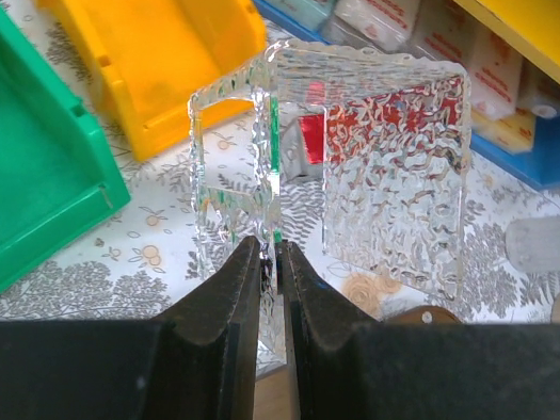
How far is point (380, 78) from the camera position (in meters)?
0.158

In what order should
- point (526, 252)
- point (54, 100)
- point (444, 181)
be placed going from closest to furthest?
point (444, 181)
point (54, 100)
point (526, 252)

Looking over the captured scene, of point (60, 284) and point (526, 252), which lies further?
point (526, 252)

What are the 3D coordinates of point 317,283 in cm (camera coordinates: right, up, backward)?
(0.9, -1.7, -10.0)

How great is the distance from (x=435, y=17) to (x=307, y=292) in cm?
39.1

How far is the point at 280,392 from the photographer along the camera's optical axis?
0.320 meters

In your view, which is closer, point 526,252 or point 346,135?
point 346,135

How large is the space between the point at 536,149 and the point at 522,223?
10.6cm

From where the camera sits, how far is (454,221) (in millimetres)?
159

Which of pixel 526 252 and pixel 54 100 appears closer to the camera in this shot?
pixel 54 100

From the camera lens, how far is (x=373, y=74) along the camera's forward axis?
0.151m

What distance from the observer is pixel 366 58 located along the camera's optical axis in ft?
0.440

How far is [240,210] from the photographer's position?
0.154m

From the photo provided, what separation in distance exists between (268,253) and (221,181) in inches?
9.07

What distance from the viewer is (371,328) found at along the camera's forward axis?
0.035 metres

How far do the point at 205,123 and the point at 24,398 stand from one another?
0.301 m

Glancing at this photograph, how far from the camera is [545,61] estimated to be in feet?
1.118

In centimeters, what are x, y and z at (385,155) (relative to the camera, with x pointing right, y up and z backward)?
(4.7, 2.5, -18.7)

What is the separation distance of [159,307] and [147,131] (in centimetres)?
13.1

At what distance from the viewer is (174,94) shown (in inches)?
13.44

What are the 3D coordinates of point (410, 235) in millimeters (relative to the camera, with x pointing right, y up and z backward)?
(55, -11, -179)

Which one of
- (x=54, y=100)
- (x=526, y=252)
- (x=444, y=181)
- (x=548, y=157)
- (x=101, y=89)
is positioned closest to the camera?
(x=444, y=181)
